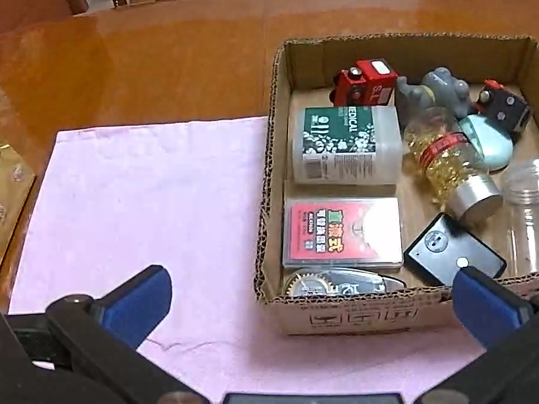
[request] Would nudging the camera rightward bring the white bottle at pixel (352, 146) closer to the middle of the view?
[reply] Yes.
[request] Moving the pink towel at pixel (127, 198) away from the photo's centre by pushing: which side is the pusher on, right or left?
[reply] Right.
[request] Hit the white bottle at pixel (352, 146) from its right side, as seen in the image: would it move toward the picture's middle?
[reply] Yes.
